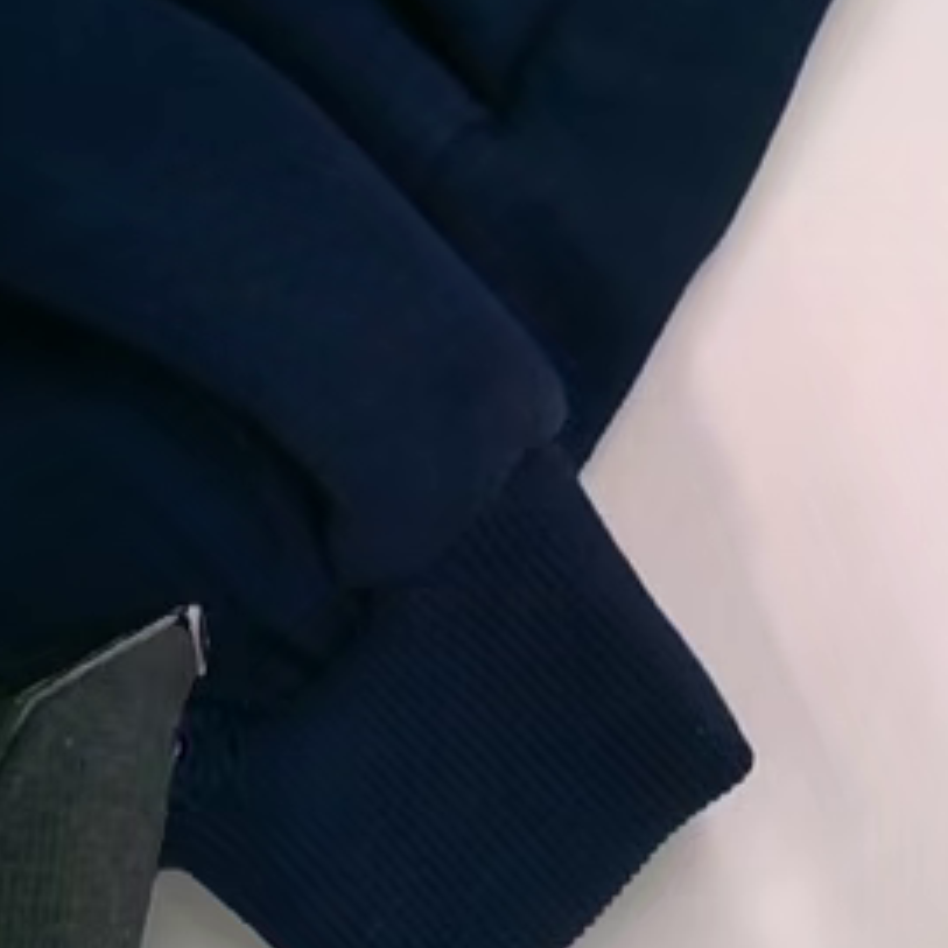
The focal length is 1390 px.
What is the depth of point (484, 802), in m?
0.15
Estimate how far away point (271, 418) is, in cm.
13.9
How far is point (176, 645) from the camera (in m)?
0.10
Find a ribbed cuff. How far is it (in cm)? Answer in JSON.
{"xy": [432, 820], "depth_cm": 14.6}
